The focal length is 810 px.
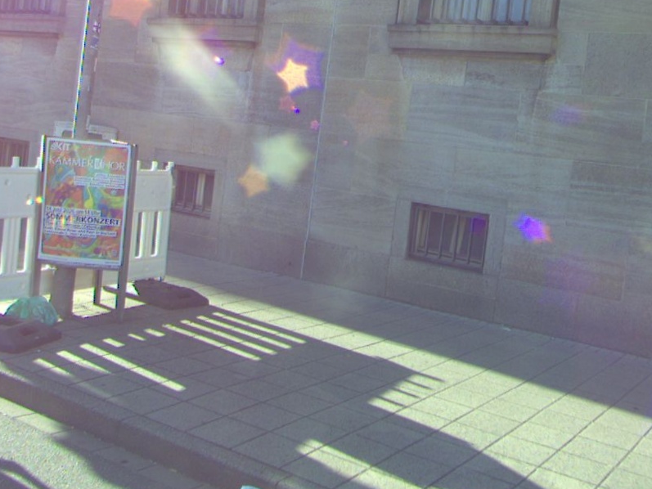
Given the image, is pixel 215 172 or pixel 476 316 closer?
pixel 476 316

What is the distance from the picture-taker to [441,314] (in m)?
7.51

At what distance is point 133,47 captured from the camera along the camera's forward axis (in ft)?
32.5

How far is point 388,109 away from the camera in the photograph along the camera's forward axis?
7860 millimetres

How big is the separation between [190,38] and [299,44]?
4.87ft

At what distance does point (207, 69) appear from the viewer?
918cm

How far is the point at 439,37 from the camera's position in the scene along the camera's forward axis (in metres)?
7.38

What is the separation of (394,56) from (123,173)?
3.13 metres

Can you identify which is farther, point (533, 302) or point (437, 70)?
point (437, 70)

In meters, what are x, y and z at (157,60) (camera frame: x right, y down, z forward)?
(-2.00, -2.12, 9.62)

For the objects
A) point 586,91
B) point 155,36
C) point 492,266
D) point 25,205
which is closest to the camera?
point 25,205

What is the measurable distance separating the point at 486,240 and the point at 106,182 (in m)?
3.50

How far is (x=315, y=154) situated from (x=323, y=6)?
1.49 metres

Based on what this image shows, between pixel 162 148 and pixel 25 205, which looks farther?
pixel 162 148

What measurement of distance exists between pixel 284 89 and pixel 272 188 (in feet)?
3.38

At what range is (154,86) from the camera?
968 cm

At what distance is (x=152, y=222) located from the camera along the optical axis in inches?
277

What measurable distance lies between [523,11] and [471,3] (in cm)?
81

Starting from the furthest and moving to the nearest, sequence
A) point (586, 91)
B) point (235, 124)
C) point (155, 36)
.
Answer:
point (155, 36), point (235, 124), point (586, 91)

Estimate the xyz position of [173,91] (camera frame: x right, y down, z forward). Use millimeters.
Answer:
(-1776, -1737, 9489)

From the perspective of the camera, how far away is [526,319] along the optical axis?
7.07 metres

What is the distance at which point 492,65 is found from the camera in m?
7.24

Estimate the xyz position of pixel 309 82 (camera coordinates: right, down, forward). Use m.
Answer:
(-0.17, -1.64, 8.40)
